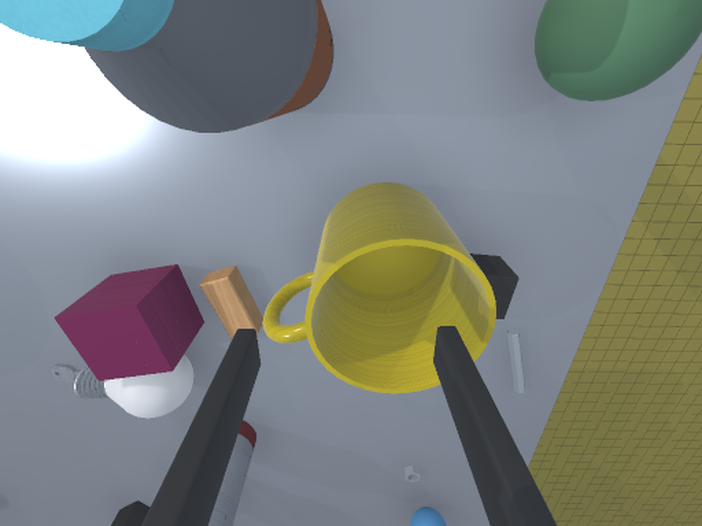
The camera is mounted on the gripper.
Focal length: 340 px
What's the depth of the ball at (612, 44) in this frame? Roughly is fine.
=> Approximately 141mm.
Checking: how far is the key at (65, 373) from the mug at (387, 292)? Roughly is fine.
=> Approximately 303mm.
depth of the bulb at (140, 389)
Roughly is fine.
=> Approximately 249mm.
how far is the block at (232, 300) from the ball at (612, 44) in real life
Roughly is fine.
=> Approximately 255mm.
Between the mug at (387, 292) and the bottle at (194, 54), which is nearer the lens?
=> The bottle.
I'm wondering how far the bottle at (194, 54) is from the bulb at (140, 389). Roughly is fine.
=> Approximately 256mm.
